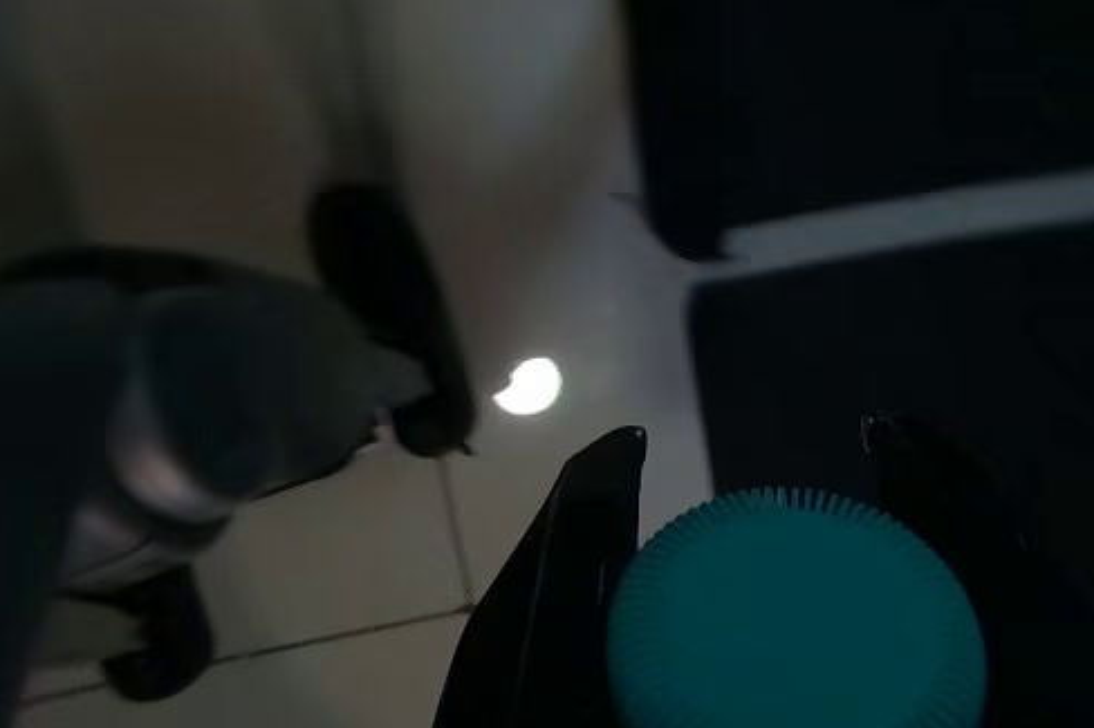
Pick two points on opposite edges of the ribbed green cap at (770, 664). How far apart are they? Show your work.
Physical span ≈ 2.7 cm
Opposite edges: (608, 664), (983, 664)
Span in the image = 983 - 608 = 375 px
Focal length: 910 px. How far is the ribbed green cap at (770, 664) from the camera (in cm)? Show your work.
Distance from the camera = focal length × physical span / span in the image = 910 × 2.7 / 375 = 6.6 cm
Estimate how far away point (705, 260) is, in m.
0.624
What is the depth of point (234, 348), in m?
0.303
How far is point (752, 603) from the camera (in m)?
0.068
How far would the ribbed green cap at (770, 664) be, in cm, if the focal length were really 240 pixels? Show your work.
Distance from the camera = focal length × physical span / span in the image = 240 × 2.7 / 375 = 1.7 cm
